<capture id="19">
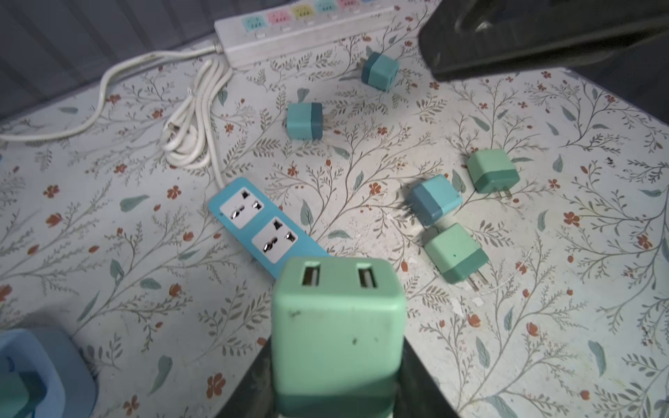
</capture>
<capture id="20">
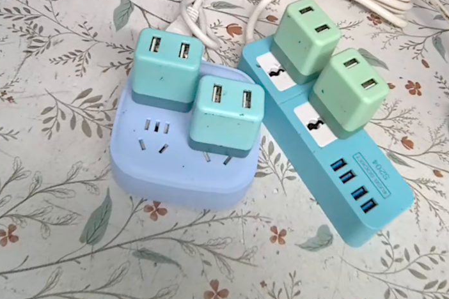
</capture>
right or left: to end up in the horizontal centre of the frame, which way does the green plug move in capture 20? left
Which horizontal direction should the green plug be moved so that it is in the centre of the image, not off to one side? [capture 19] left
